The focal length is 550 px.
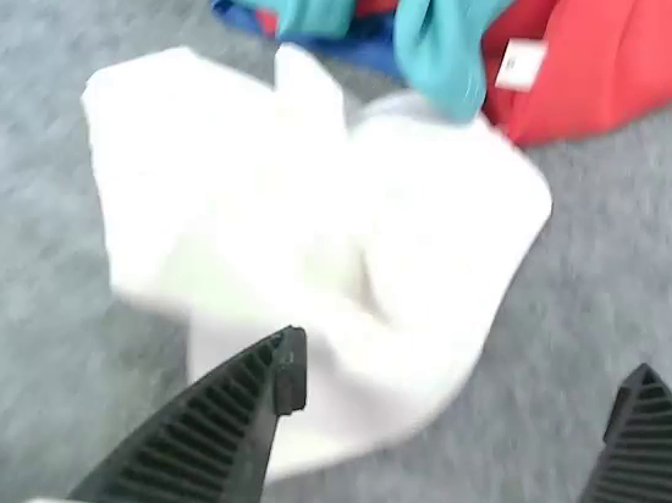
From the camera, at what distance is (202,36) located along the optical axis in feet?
0.75

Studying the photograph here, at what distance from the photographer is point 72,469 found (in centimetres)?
21.9

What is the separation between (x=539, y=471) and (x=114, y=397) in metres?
0.19

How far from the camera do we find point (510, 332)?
9.94 inches

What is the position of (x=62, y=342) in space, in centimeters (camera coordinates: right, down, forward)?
(-11.0, 3.7, 22.2)

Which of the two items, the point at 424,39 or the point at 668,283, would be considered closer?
the point at 424,39

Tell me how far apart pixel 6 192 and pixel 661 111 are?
0.943 feet

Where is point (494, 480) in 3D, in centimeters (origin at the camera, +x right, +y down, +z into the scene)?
(7.1, 10.3, 25.1)

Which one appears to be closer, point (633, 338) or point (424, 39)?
point (424, 39)

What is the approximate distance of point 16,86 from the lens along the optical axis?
22.5cm

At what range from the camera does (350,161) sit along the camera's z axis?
0.711 feet

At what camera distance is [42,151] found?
0.735 feet

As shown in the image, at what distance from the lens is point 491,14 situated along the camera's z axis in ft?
0.62

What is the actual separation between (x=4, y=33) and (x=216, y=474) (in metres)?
0.22

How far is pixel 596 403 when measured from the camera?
10.14 inches

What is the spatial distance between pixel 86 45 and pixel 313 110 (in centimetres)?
9.8
